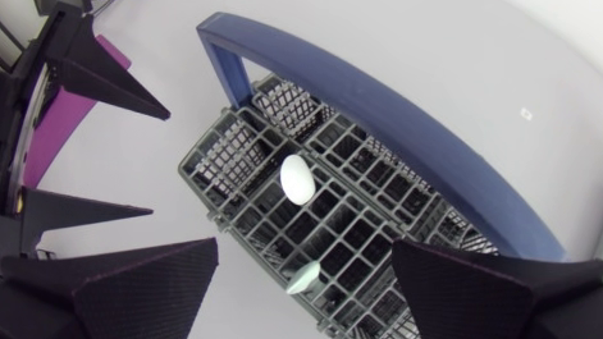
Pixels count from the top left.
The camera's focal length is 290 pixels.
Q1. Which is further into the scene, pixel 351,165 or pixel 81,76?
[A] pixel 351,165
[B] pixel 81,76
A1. A

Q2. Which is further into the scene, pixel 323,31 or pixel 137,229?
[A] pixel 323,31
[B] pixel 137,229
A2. A

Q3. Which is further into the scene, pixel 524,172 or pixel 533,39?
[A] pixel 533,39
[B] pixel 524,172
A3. A

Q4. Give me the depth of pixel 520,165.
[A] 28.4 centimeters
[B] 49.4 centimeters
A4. A

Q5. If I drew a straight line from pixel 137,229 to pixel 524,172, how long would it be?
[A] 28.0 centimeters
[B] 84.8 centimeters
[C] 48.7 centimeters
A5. C

